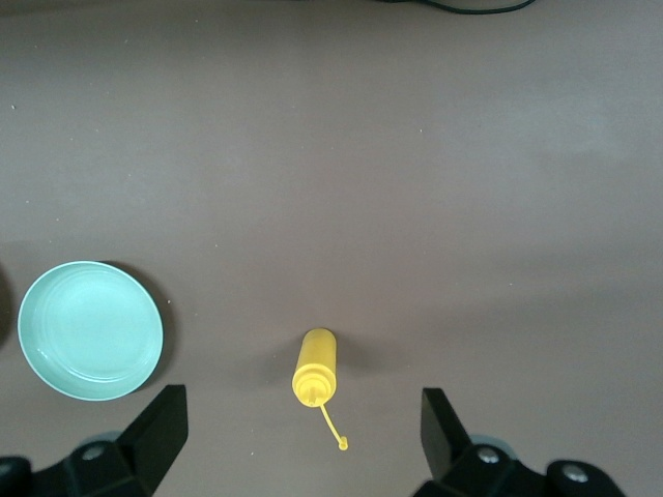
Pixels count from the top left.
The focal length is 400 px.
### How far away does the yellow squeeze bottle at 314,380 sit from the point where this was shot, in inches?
The yellow squeeze bottle at 314,380 sits about 16.7 in away.

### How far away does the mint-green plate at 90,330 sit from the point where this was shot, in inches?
The mint-green plate at 90,330 sits about 22.3 in away.

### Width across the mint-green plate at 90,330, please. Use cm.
Something like 19.8 cm.

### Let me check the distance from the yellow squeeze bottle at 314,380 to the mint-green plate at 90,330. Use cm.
Somewhere around 35.6 cm.

